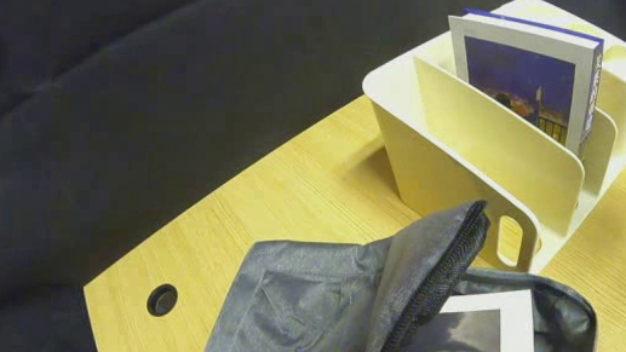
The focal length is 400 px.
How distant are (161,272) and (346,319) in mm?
337

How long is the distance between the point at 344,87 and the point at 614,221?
0.512 metres

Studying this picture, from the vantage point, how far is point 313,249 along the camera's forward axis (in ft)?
1.487

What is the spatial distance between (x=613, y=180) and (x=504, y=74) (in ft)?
0.790

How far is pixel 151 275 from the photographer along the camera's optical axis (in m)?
0.566

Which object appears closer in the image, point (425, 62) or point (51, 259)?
point (425, 62)

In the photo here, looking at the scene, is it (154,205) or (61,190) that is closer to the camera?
(61,190)

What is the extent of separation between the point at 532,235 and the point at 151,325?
507 mm

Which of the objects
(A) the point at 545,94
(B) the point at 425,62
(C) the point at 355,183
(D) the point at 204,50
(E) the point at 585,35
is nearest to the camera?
(E) the point at 585,35

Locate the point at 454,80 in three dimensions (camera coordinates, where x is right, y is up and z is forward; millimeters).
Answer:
(155, 125, 402)

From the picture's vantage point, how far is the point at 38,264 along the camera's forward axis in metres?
0.507

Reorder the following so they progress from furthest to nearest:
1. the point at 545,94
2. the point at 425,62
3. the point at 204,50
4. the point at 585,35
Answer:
the point at 204,50 → the point at 425,62 → the point at 545,94 → the point at 585,35

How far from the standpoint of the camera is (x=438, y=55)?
44.7 cm

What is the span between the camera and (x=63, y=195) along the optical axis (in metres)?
0.484

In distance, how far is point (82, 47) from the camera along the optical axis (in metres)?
0.385

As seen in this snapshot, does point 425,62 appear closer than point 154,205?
Yes

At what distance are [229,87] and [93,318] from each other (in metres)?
0.482

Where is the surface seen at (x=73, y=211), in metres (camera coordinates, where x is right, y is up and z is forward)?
(-0.368, -0.051, 0.508)

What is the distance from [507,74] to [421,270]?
1.062 feet

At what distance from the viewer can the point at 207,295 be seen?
19.75 inches

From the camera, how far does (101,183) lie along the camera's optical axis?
517 millimetres

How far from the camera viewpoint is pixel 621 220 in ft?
1.195

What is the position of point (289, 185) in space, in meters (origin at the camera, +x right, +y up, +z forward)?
(-0.037, -0.017, 0.620)
